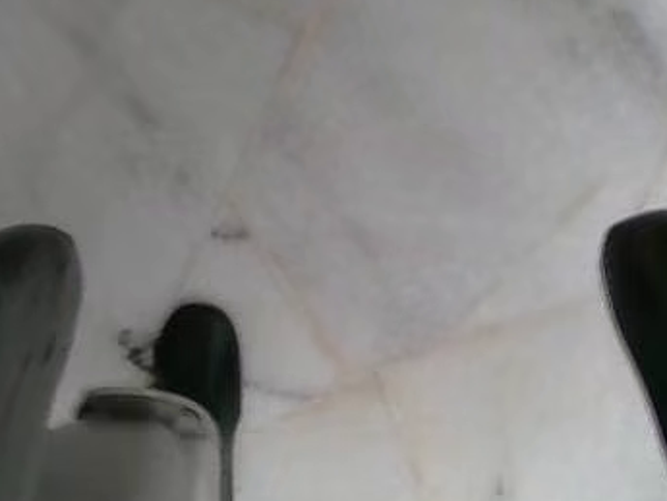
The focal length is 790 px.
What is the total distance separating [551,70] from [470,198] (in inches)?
4.88

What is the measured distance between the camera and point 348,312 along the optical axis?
0.659m

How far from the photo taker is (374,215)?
656mm

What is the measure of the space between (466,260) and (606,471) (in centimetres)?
20.4

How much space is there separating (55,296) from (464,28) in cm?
61.3

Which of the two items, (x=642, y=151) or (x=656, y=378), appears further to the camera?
(x=642, y=151)

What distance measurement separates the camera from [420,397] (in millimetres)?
664

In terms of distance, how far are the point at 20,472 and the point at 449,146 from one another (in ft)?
1.991

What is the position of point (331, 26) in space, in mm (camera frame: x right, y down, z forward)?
(-3, -190, 649)

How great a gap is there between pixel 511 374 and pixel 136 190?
13.71 inches

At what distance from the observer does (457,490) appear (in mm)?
668

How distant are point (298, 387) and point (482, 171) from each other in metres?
0.236

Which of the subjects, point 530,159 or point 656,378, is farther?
point 530,159

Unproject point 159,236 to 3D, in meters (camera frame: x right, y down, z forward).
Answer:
(-0.149, -0.012, 0.653)

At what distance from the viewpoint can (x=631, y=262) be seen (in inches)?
3.93

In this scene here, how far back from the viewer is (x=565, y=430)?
667 millimetres

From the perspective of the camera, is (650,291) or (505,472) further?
(505,472)

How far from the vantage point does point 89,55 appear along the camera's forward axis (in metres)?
0.645

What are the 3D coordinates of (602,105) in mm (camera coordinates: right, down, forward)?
(217, -120, 657)

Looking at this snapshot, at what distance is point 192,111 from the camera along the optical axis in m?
0.649

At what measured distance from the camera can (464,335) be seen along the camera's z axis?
0.662 m
